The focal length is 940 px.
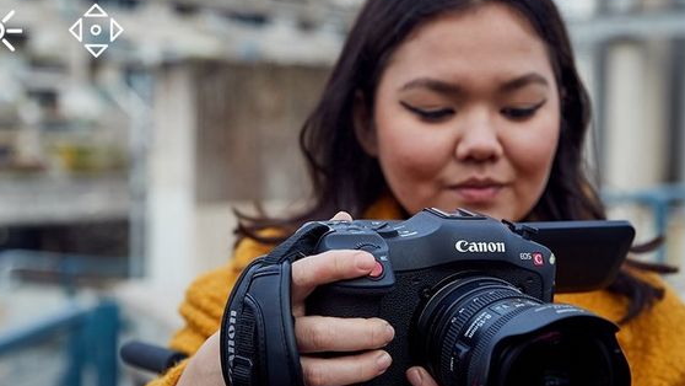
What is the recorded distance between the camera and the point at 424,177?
1.50 meters

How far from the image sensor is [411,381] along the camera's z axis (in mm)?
1117

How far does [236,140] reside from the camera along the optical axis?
231 inches

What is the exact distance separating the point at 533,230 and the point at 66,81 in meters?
24.0

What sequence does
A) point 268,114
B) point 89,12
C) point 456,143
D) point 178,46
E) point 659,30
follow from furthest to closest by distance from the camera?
1. point 178,46
2. point 659,30
3. point 268,114
4. point 89,12
5. point 456,143

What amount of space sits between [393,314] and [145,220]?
5.98 m

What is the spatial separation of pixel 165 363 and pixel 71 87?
941 inches

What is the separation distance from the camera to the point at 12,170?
81.1ft

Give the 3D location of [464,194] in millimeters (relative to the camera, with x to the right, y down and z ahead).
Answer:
(192, 3, 1491)

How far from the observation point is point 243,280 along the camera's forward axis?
44.1 inches

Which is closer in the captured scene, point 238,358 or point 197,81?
point 238,358

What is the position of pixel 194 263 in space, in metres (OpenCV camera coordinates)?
(-0.92, 0.44, 5.77)

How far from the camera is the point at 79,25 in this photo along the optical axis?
2.05 m

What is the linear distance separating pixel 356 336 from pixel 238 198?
4.84m

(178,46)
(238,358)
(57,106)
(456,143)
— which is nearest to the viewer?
(238,358)

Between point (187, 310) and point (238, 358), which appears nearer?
point (238, 358)

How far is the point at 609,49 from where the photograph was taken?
9303mm

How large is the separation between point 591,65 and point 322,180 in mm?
8163

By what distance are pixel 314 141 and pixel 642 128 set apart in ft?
26.9

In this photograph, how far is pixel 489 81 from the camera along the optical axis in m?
1.47

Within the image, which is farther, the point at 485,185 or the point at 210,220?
the point at 210,220

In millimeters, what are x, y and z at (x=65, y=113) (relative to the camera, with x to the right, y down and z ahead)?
(-7330, -2101, 24584)

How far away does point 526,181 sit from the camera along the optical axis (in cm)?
152
